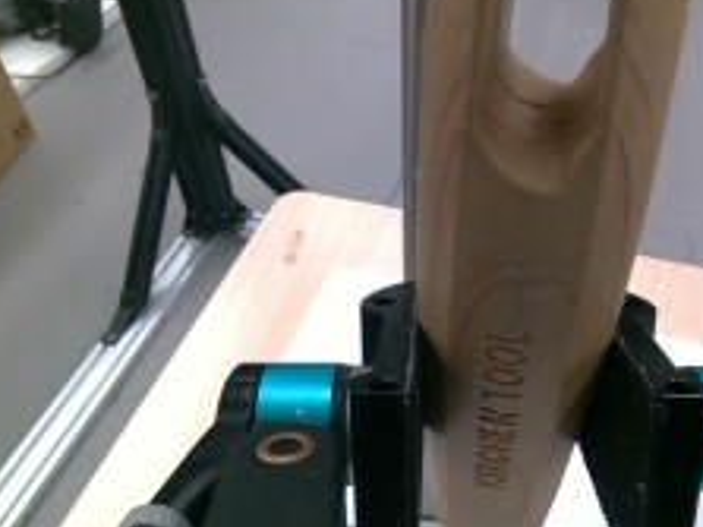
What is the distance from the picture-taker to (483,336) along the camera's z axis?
85 mm

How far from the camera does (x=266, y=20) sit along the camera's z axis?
217.4 cm

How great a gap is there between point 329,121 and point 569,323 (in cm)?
173.9

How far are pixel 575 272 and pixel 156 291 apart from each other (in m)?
1.40

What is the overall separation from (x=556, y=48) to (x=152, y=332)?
55.37 inches

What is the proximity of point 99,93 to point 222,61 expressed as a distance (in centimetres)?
33.9

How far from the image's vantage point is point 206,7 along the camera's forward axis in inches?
88.82

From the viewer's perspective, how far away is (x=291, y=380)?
88 millimetres

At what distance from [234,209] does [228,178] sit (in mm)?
75

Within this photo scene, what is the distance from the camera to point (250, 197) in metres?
1.60

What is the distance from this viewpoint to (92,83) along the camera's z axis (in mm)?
1995

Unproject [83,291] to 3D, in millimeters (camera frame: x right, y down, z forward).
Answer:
(-529, 59, 1432)

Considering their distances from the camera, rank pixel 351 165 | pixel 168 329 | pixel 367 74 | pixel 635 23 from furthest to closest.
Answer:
pixel 367 74
pixel 351 165
pixel 168 329
pixel 635 23

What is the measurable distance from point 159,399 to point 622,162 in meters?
0.48

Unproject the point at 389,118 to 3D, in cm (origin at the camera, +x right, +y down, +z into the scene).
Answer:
(10.2, -36.9, 177.3)

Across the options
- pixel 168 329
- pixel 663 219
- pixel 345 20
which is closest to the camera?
pixel 168 329

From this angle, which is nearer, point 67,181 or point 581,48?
point 67,181

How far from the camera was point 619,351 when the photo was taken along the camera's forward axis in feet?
0.28

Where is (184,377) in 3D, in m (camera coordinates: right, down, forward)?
(-0.122, 0.085, 0.519)

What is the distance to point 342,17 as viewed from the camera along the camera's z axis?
7.107ft

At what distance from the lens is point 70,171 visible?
5.629ft

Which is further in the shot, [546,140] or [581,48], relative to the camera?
[581,48]

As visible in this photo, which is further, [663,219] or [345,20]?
[345,20]
